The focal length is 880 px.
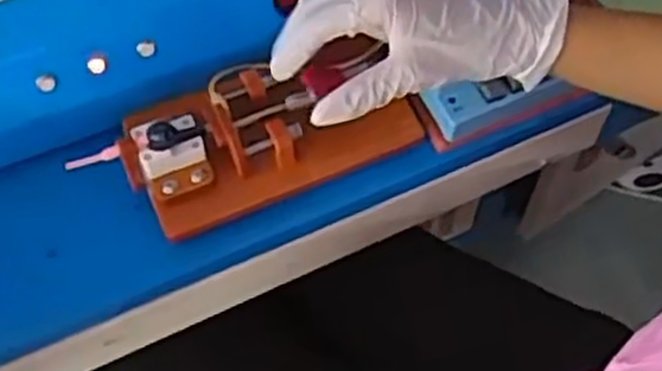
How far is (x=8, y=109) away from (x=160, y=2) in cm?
10.6

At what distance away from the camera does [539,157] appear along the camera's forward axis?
2.049 ft

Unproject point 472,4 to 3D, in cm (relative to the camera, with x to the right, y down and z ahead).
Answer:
(8.2, -10.4, 50.2)

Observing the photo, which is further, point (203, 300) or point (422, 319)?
point (422, 319)

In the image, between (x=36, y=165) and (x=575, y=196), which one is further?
(x=575, y=196)

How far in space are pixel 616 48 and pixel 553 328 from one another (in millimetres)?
238

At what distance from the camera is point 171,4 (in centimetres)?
51.7

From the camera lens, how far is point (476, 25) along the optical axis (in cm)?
49.5

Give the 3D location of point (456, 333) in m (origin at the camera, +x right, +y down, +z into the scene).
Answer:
(0.092, 0.108, 0.655)

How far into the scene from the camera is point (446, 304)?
654 mm

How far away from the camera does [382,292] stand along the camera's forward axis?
25.64 inches

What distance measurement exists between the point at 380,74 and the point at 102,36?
0.538 ft

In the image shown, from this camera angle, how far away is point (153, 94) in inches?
21.38

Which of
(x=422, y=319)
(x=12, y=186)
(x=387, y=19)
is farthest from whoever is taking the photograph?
(x=422, y=319)

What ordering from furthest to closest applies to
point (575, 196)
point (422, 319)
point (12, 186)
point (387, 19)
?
point (575, 196)
point (422, 319)
point (12, 186)
point (387, 19)

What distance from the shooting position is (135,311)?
53.9 cm

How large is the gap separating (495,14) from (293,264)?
20.7 centimetres

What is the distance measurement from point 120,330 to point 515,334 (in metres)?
0.285

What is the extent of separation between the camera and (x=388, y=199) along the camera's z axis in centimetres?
56.9

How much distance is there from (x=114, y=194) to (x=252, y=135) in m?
0.092

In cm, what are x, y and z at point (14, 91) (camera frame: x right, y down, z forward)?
(-17.9, -5.3, 49.9)

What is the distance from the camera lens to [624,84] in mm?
511

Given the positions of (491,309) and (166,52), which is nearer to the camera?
(166,52)
